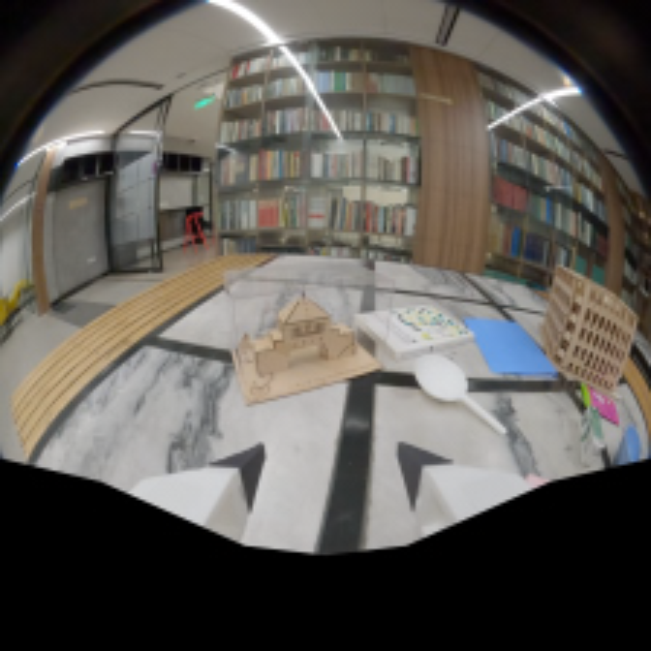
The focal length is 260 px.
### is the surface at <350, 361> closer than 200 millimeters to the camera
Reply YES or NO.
NO

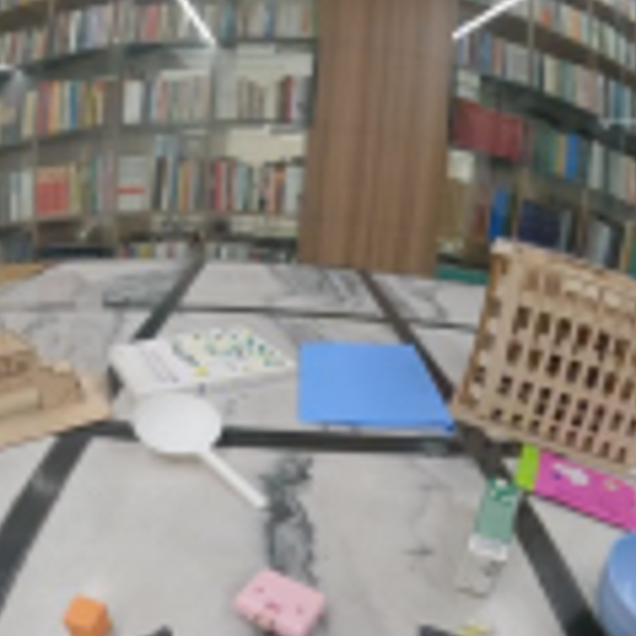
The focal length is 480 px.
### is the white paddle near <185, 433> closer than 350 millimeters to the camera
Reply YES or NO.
NO

